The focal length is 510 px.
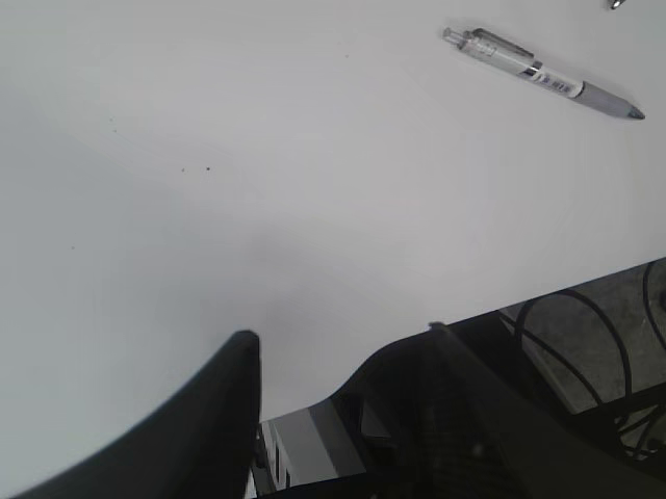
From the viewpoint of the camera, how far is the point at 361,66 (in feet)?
0.95

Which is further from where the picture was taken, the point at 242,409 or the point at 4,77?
the point at 4,77

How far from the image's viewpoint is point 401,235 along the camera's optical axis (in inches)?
12.31

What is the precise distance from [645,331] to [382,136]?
50.76 inches

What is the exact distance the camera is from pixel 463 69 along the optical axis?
30.6cm

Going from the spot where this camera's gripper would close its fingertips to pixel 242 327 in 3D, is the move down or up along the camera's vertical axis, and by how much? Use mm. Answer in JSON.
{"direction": "down", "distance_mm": 24}

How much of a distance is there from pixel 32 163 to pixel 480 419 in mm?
255

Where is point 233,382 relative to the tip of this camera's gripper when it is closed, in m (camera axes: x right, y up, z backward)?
(-0.020, 0.004, 0.027)

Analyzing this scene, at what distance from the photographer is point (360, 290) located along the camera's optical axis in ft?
1.02

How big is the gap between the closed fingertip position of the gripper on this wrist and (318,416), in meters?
0.62

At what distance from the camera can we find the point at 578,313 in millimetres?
1237

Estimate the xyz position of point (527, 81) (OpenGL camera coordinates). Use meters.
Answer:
(0.119, 0.093, -0.318)

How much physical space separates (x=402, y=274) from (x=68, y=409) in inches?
7.94

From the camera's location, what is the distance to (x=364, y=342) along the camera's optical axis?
31.7cm

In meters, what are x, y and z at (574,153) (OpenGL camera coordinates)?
(0.157, 0.052, -0.335)

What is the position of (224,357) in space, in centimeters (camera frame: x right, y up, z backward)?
(-2.2, -2.5, -10.3)

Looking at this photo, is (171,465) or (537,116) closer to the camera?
(171,465)

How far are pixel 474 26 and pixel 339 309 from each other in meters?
0.19

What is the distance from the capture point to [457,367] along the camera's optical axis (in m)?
0.10

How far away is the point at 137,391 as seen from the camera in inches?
11.30

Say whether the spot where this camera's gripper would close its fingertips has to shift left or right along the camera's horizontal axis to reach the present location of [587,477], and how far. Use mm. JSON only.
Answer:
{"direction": "right", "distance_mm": 29}

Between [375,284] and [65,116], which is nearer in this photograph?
[65,116]

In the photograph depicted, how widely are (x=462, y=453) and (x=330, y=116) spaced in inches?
8.94

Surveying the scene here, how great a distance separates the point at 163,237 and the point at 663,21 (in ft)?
1.12

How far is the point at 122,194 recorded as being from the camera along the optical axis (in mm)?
269

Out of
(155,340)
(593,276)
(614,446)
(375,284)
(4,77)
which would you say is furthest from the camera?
(614,446)

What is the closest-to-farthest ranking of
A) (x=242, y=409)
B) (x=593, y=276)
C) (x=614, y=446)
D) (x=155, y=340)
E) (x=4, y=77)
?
(x=242, y=409) → (x=4, y=77) → (x=155, y=340) → (x=593, y=276) → (x=614, y=446)
